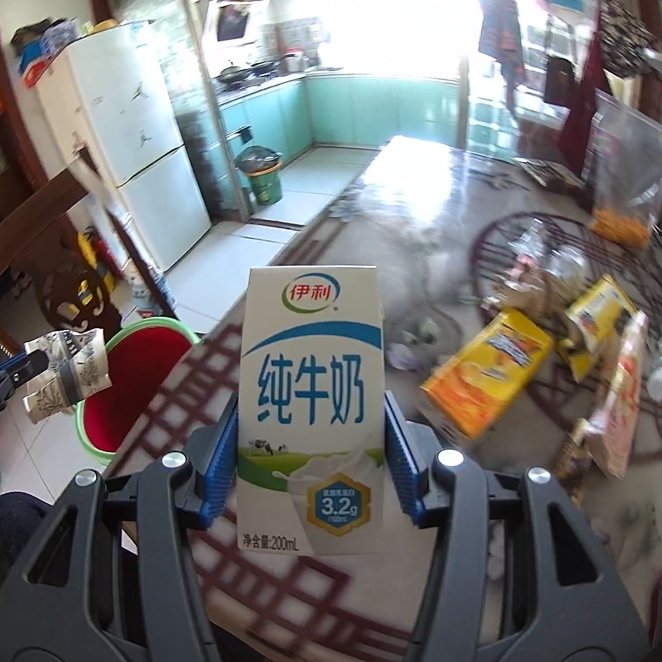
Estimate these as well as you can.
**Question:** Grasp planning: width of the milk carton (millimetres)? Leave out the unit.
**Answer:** 50

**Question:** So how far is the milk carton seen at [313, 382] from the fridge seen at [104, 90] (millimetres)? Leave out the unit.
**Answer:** 1665

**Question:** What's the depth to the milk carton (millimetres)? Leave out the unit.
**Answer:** 105

